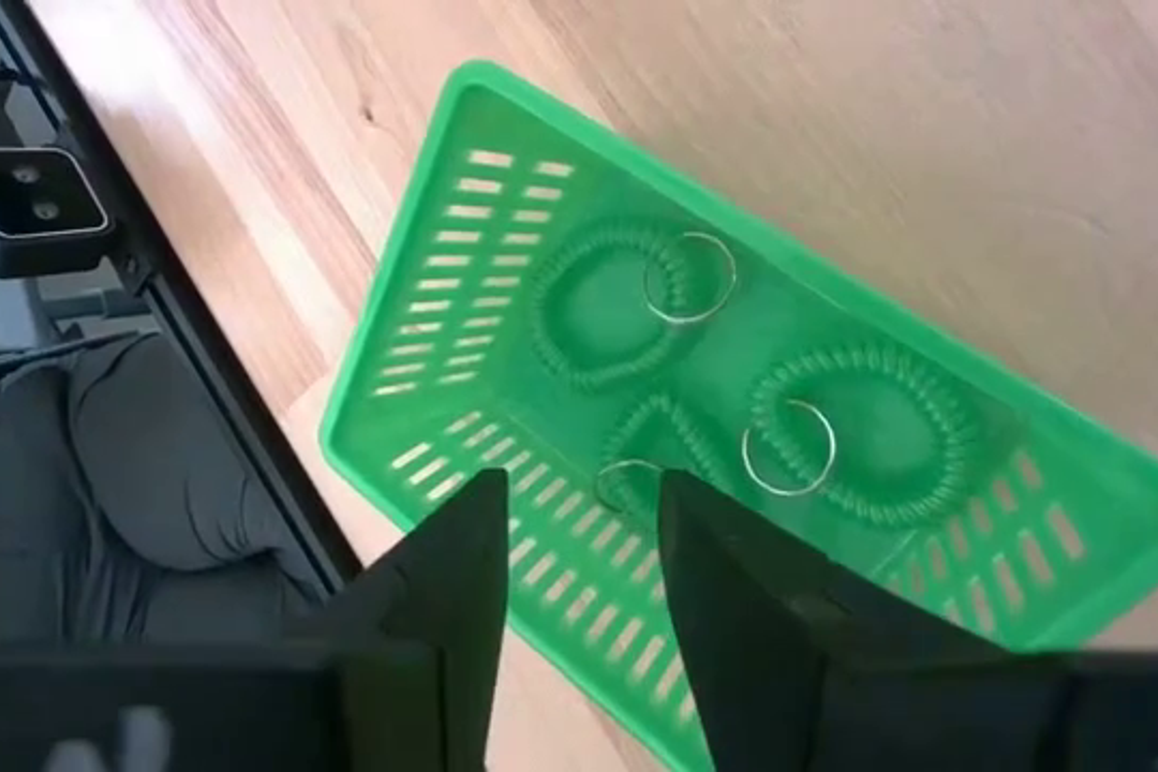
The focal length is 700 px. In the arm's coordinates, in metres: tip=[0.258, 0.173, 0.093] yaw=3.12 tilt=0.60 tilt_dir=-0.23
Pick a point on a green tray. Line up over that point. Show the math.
Green tray: pixel (989, 505)
Where the gripper would land: (750, 391)
Offset right in the picture ≈ 0.054 m
Offset up in the picture ≈ -0.017 m
Picture right, in the arm's axes = (cos(yaw), sin(yaw)) = (cos(3.12), sin(3.12)) = (-1.000, 0.022)
Picture up, in the arm's axes = (-sin(yaw), cos(yaw)) = (-0.022, -1.000)
Move = offset right × picture right + offset up × picture up = 0.054 × (-1.000, 0.022) + (-0.017) × (-0.022, -1.000) = (-0.054, 0.018) m
Goal = tip + move = (0.258, 0.173) + (-0.054, 0.018) = (0.204, 0.191) m
Length of the move = √((-0.054)² + 0.018²) = 0.057 m
Lined up before moving (within 0.02 m)? 0.057 ≥ 0.02, so no
